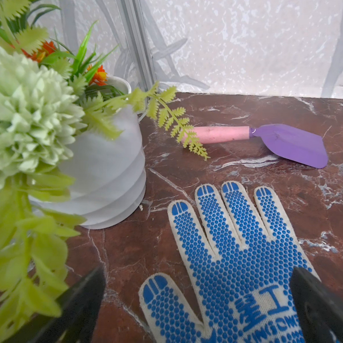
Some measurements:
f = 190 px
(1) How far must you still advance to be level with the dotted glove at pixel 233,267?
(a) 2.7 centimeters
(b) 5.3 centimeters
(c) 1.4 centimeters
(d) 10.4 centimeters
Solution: b
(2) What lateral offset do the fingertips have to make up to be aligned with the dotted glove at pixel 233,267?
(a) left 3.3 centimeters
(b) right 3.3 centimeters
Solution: b
